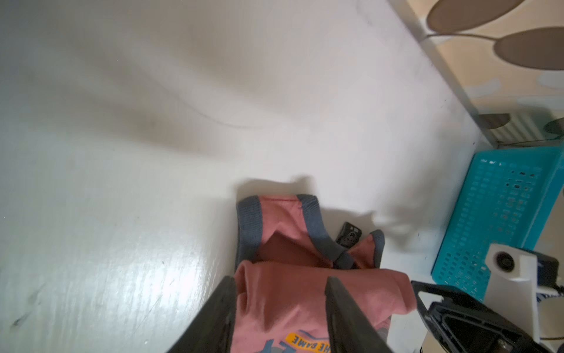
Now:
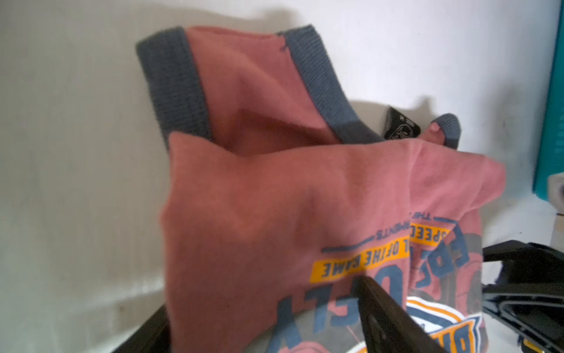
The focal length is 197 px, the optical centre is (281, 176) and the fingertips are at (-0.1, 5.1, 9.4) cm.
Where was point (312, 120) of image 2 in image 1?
[305, 240]
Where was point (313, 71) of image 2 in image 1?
[311, 219]
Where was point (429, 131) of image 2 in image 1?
[366, 240]
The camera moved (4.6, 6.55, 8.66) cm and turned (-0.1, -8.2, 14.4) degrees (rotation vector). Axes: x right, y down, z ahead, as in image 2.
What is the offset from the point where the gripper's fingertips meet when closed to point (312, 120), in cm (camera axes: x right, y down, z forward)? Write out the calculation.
In image 1: (305, 240)
Lens distortion: small, but non-square pixels can throw off triangulation
Depth by eye ≈ 9.6 cm
Right of the camera ≈ 1.5 cm
Down from the camera ≈ -2.5 cm
From the fingertips = (right, down, depth) − fingertips = (1.5, -2.5, 9.6) − (-0.1, 5.1, 9.4) = (1.6, -7.6, 0.2) cm
Would closing now pinch that exact spot? no
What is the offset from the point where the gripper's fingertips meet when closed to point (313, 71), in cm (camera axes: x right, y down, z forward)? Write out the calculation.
In image 1: (311, 219)
Lens distortion: small, but non-square pixels can throw off triangulation
Depth by eye ≈ 9.3 cm
Right of the camera ≈ 1.5 cm
Down from the camera ≈ -4.7 cm
From the fingertips = (right, down, depth) − fingertips = (1.5, -4.7, 9.3) − (-0.1, 5.1, 9.4) = (1.6, -9.8, -0.1) cm
Would closing now pinch that exact spot? no
